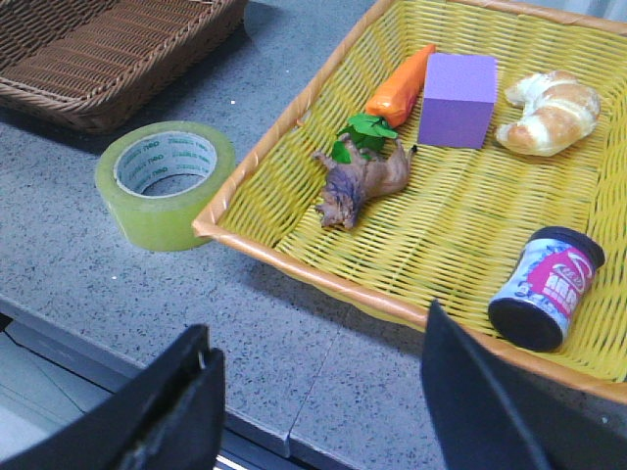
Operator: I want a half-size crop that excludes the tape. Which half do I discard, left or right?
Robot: Left.
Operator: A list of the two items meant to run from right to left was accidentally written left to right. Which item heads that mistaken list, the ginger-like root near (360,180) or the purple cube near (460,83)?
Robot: The ginger-like root.
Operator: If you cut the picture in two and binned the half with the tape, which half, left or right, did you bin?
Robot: Left.
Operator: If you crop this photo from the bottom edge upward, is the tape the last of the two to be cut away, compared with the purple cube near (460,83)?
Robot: No.
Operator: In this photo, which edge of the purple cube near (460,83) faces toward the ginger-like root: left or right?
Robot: Left.
